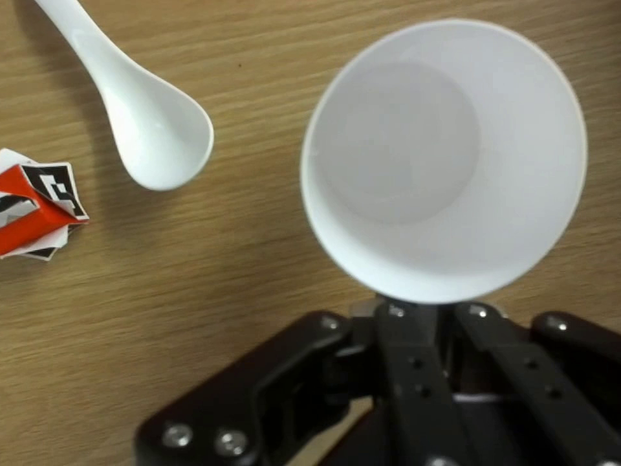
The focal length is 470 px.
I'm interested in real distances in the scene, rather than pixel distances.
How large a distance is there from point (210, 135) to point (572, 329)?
0.15 m

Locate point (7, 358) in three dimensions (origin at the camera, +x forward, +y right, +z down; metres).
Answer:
(0.228, -0.142, 0.059)

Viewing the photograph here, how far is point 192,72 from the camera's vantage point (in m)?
0.22

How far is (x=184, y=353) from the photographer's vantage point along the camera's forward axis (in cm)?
22.4

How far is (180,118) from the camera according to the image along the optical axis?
208mm

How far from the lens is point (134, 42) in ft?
0.73

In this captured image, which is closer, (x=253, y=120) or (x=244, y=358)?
(x=244, y=358)

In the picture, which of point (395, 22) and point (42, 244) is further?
point (395, 22)

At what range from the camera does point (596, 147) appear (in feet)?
0.73

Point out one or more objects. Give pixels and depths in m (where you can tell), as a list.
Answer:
- white spoon [156,136]: 0.211 m
- cup [399,142]

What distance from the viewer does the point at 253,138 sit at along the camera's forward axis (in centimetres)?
22.2

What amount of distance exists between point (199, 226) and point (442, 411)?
0.16 metres

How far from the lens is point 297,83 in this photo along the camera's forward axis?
22.2cm

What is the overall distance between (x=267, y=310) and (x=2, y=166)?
12.5 cm

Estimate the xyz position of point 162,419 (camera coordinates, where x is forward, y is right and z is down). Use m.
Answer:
(0.089, -0.027, 0.035)

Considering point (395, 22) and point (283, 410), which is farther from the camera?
point (395, 22)

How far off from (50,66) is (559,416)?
9.62 inches

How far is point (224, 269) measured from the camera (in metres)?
0.22
